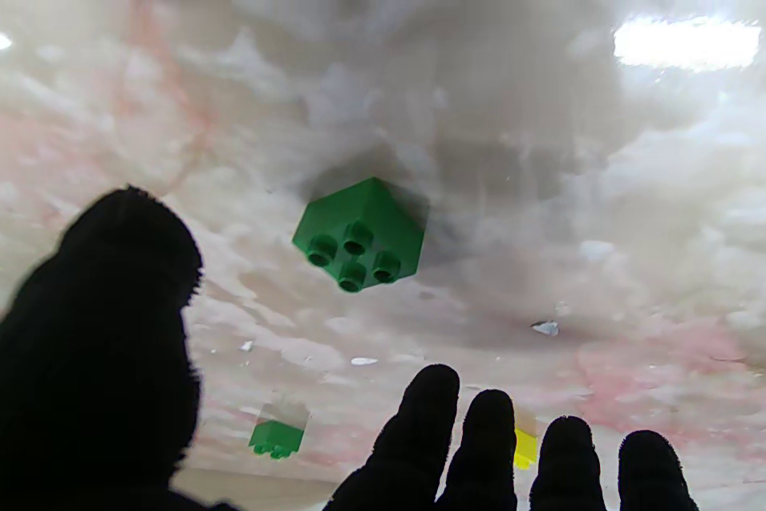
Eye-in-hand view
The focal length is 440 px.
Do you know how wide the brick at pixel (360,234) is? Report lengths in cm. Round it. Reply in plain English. Measured across, the brick at pixel (360,234) comes to 4cm.
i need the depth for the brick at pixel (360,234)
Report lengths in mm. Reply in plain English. The brick at pixel (360,234) lies at roughly 140mm from the camera.
